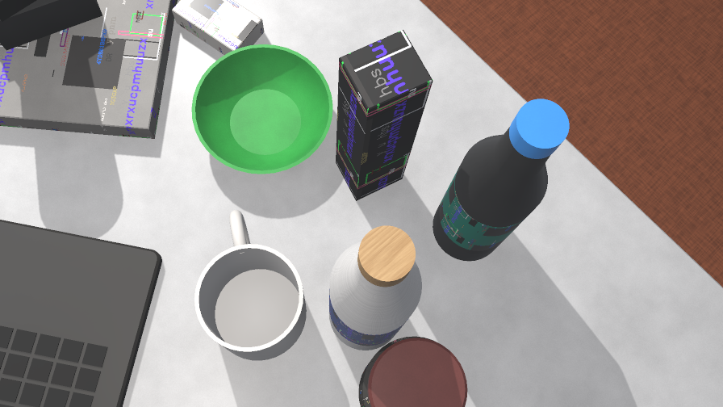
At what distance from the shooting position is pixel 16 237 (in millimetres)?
600

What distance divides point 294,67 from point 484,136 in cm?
18.0

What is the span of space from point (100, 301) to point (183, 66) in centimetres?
22.1

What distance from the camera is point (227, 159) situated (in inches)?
24.15

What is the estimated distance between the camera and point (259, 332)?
596mm

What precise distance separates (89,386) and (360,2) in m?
0.41

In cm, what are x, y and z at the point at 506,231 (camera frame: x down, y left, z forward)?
(2.0, -10.5, 53.1)

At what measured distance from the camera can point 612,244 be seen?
0.63m

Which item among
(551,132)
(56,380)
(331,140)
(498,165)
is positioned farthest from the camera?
(331,140)

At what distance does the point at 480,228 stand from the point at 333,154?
174mm

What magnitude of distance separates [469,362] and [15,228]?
0.39 metres

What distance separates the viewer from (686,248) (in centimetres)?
128.0

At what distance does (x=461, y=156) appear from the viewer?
25.62 inches

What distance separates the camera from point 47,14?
61.4 centimetres

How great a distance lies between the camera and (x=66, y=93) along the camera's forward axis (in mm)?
625

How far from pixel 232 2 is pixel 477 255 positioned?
1.017 feet

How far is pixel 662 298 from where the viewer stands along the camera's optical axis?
2.043ft

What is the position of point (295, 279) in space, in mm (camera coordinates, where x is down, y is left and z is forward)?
(55, 48, 539)

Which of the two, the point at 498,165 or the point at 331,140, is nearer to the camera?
the point at 498,165

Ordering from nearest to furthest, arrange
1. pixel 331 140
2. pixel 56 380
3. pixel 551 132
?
pixel 551 132 < pixel 56 380 < pixel 331 140

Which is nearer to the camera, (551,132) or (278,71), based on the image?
(551,132)

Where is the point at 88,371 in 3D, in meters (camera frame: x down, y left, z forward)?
(0.130, 0.213, 0.573)
